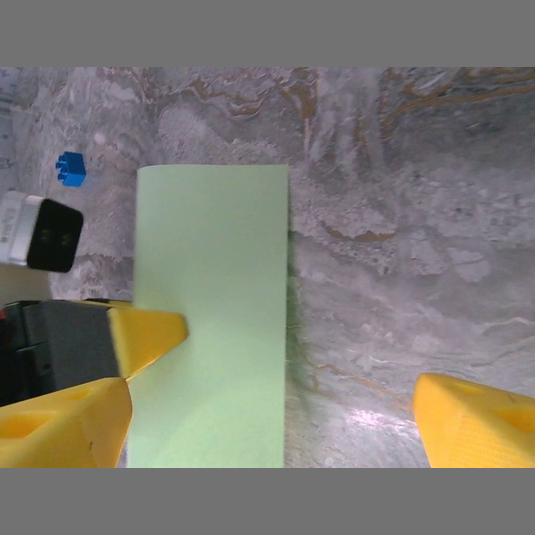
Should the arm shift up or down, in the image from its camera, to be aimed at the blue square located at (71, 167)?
up
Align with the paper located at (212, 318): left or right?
left
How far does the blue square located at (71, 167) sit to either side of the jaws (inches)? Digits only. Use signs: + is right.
-9.6
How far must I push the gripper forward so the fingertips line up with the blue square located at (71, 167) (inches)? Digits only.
13.6
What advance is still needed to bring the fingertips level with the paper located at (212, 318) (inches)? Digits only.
3.1
